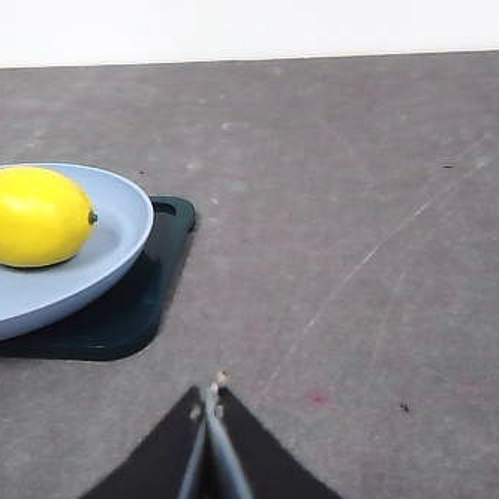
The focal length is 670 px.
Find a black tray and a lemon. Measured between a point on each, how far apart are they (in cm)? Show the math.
Black tray: at (117, 324), depth: about 35.0 cm
Lemon: at (27, 216), depth: about 36.1 cm
Difference in the image plane: about 7.5 cm
Depth difference = 36.1 - 35.0 = 1.1 cm
Straight-line distance = sqrt(difference in the image plane^2 + depth difference^2) = sqrt(7.5^2 + 1.1^2) = 7.6 cm
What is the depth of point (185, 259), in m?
0.411
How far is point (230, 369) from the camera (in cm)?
32.7
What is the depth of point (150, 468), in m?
0.095
